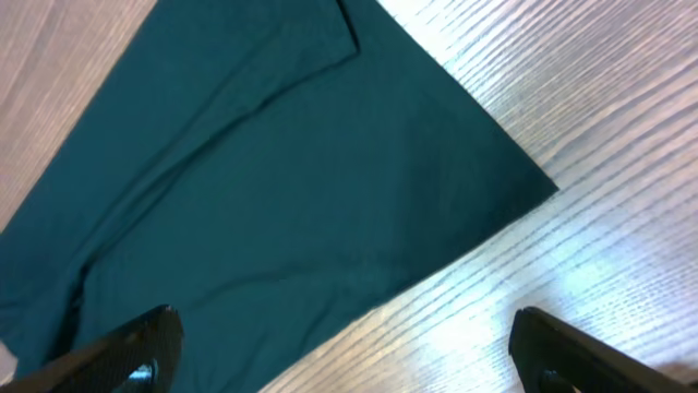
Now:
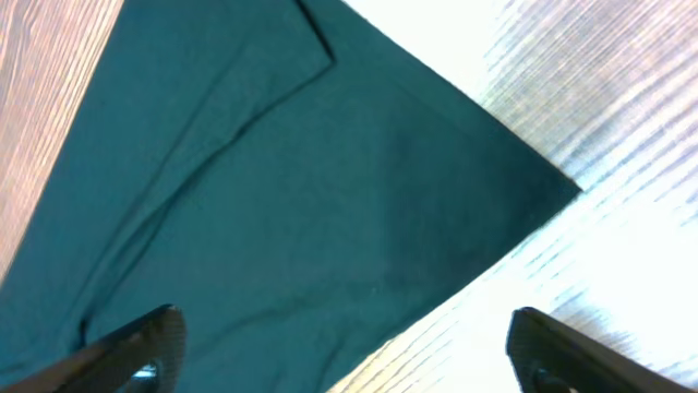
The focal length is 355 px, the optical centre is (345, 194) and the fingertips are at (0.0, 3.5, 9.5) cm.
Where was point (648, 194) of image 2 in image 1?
[614, 199]
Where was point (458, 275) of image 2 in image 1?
[443, 256]
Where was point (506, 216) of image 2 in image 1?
[491, 206]
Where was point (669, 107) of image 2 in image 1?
[638, 125]
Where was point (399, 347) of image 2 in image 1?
[380, 319]
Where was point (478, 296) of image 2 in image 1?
[457, 276]
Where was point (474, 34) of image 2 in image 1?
[483, 42]
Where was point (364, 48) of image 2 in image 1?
[387, 42]
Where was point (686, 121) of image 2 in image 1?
[651, 139]
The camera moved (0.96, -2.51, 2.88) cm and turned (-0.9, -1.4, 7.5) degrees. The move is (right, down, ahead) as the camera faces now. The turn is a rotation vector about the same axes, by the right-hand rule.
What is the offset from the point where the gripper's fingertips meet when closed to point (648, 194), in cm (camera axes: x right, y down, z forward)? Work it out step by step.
Match in image 1: (614, 199)
Lens distortion: small
Without the rotation = (614, 199) rotated by (0.9, 1.4, -7.5) degrees = (626, 157)
Shift in y = 157 - 194 = -37 px
Pixels from centre = 157 - 194 = -37 px
Depth = (focal length * move down - pixels from centre * move ahead) / shift = (355 * (-2.51) - (-37) * 2.88) / (-37) = (-891.05 - (-106.56)) / (-37) = -784.49 / (-37) = 21.2 cm
Right of the camera: about 18.3 cm
Down from the camera: about 0.0 cm
Offset = (right, down, depth) - fingertips = (18.3, 0.0, 21.2) - (0.0, 3.5, 9.5) = (18.3, -3.5, 11.7) cm
Between the fingers? no
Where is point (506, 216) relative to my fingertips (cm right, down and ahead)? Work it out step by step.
Match in image 1: (491, 206)
Lens distortion: small
Without the rotation = (491, 206) rotated by (0.9, 1.4, -7.5) degrees = (501, 181)
Shift in y = 181 - 216 = -35 px
Pixels from centre = 181 - 194 = -13 px
Depth = (focal length * move down - pixels from centre * move ahead) / shift = (355 * (-2.51) - (-13) * 2.88) / (-35) = (-891.05 - (-37.44)) / (-35) = -853.61 / (-35) = 24.4 cm
Right of the camera = (x - centre x) * depth / focal length = (506 - 345) * 24.4 / 355 = 11.1 cm
Down from the camera = (y - centre y) * depth / focal length = (216 - 194) * 24.4 / 355 = 1.5 cm
Offset = (right, down, depth) - fingertips = (11.1, 1.5, 24.4) - (0.0, 3.5, 9.5) = (11.1, -2.0, 14.9) cm
Between the fingers? no
